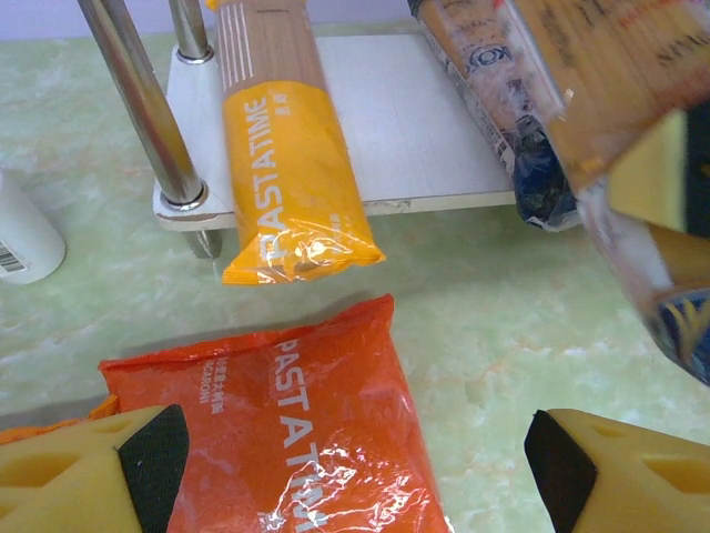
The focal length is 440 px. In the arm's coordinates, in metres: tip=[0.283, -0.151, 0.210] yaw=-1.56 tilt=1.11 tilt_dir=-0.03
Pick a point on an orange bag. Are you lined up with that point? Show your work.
Orange bag: pixel (306, 443)
Going straight down, the gripper lands at: (339, 489)
Offset right in the picture ≈ -0.018 m
Offset up in the picture ≈ 0.019 m
Picture right, in the arm's axes = (cos(yaw), sin(yaw)) = (cos(-1.56), sin(-1.56)) = (0.011, -1.000)
Picture up, in the arm's axes = (-sin(yaw), cos(yaw)) = (1.000, 0.011)
Move = offset right · picture right + offset up · picture up = -0.018 · (0.011, -1.000) + 0.019 · (1.000, 0.011) = (0.019, 0.018) m
Target = tip + move = (0.283, -0.151) + (0.019, 0.018) = (0.302, -0.133) m
Distance to move = √(0.019² + 0.018²) = 0.026 m
Lined up (within 0.02 m)? 0.026 ≥ 0.02, so no
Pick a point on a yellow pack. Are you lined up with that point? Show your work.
Yellow pack: pixel (302, 221)
Going straight down, the gripper lands at: (339, 489)
Offset right in the picture ≈ -0.027 m
Offset up in the picture ≈ 0.127 m
Picture right, in the arm's axes = (cos(yaw), sin(yaw)) = (cos(-1.56), sin(-1.56)) = (0.011, -1.000)
Picture up, in the arm's axes = (-sin(yaw), cos(yaw)) = (1.000, 0.011)
Move = offset right · picture right + offset up · picture up = -0.027 · (0.011, -1.000) + 0.127 · (1.000, 0.011) = (0.127, 0.028) m
Target = tip + move = (0.283, -0.151) + (0.127, 0.028) = (0.410, -0.123) m
Distance to move = √(0.127² + 0.028²) = 0.130 m
Lined up (within 0.02 m)? 0.130 ≥ 0.02, so no
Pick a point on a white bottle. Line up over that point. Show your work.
White bottle: pixel (33, 249)
Going straight down, the gripper lands at: (339, 489)
Offset right in the picture ≈ -0.217 m
Offset up in the picture ≈ 0.146 m
Picture right, in the arm's axes = (cos(yaw), sin(yaw)) = (cos(-1.56), sin(-1.56)) = (0.011, -1.000)
Picture up, in the arm's axes = (-sin(yaw), cos(yaw)) = (1.000, 0.011)
Move = offset right · picture right + offset up · picture up = -0.217 · (0.011, -1.000) + 0.146 · (1.000, 0.011) = (0.144, 0.219) m
Target = tip + move = (0.283, -0.151) + (0.144, 0.219) = (0.427, 0.068) m
Distance to move = √(0.144² + 0.219²) = 0.262 m
Lined up before moving (within 0.02 m)? 0.262 ≥ 0.02, so no
